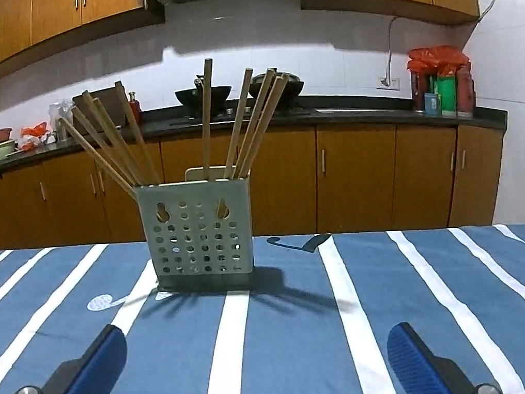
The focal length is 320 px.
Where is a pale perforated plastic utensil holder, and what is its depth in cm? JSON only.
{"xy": [198, 249], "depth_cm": 38.3}
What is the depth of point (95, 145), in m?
1.483
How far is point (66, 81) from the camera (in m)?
1.826
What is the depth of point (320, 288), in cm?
39.7
